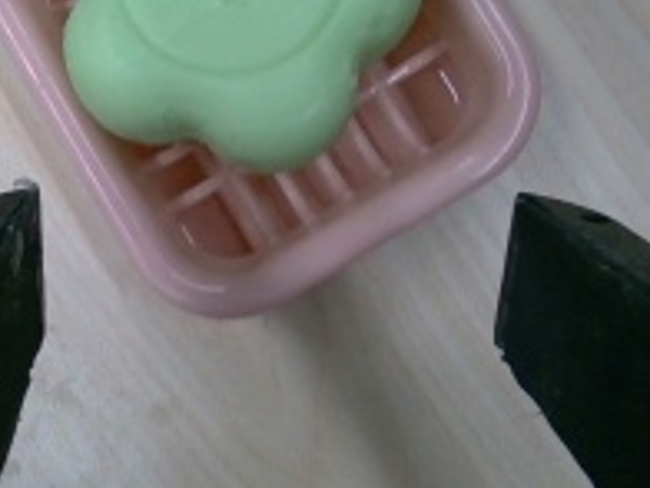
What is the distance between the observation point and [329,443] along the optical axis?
0.170m

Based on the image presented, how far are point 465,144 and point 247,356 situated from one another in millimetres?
69

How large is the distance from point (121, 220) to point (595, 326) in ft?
0.268

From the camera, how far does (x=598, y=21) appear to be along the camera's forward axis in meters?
0.173

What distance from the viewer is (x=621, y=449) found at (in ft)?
0.274

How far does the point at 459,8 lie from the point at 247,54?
0.157 feet

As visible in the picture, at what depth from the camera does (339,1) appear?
11.6cm

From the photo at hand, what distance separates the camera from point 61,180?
0.531ft

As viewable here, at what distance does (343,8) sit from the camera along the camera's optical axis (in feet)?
0.383

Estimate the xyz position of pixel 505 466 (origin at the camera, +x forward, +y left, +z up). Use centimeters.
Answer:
(17.4, -3.9, -4.9)

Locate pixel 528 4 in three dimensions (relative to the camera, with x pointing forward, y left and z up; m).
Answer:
(0.171, -0.046, 0.055)

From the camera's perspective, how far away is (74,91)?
132 mm

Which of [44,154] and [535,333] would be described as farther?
[44,154]

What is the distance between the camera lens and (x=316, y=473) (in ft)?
0.558

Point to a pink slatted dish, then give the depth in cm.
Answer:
(475, 141), 13.7 cm

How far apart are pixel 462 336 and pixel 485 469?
3.0 centimetres

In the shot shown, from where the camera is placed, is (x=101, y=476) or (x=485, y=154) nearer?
(x=485, y=154)

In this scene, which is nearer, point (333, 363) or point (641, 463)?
point (641, 463)
